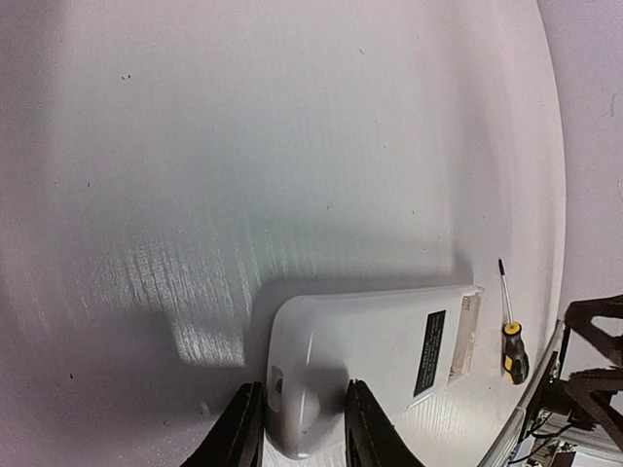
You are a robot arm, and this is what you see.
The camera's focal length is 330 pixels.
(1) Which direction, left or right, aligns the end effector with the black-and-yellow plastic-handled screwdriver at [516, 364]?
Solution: right
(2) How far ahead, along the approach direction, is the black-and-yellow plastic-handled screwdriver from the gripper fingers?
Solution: around 0.111 m
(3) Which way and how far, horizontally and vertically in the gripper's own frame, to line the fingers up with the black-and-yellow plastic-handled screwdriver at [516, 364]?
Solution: right 0.203 m; down 0.138 m
